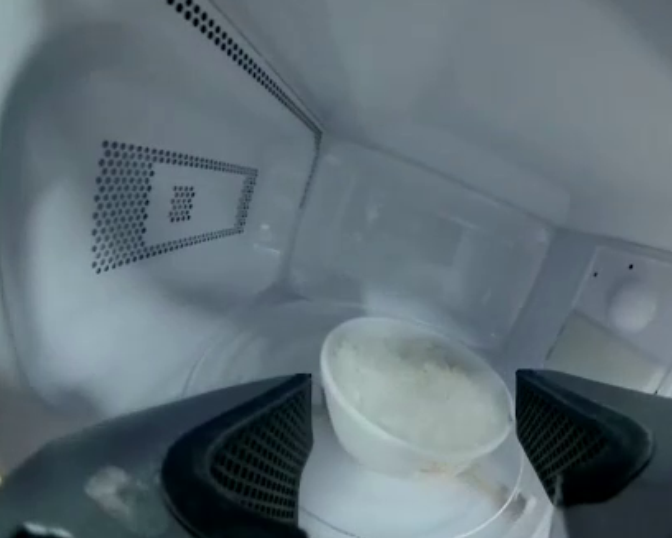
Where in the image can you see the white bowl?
(412, 390)

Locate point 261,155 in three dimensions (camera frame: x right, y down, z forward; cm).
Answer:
(-5.9, -8.3, 18.1)

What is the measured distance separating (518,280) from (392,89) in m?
0.235

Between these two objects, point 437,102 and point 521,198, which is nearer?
point 437,102

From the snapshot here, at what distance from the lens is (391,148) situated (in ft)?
0.670

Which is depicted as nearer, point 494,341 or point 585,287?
point 585,287

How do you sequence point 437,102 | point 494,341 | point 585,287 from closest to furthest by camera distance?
point 437,102 → point 585,287 → point 494,341

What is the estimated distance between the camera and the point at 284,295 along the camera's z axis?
0.852 feet

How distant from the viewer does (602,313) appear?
12.8 cm

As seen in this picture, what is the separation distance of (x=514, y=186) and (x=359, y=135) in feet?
0.470

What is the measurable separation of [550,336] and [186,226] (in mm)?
312

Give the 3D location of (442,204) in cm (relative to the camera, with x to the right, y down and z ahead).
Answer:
(10.4, -6.5, 22.6)

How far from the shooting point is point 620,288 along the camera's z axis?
11.3cm

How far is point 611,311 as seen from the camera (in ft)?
0.388

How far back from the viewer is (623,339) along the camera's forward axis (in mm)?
104

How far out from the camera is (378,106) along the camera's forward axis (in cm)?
14.2

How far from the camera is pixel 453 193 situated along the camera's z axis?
0.219 m

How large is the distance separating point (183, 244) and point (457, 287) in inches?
9.72
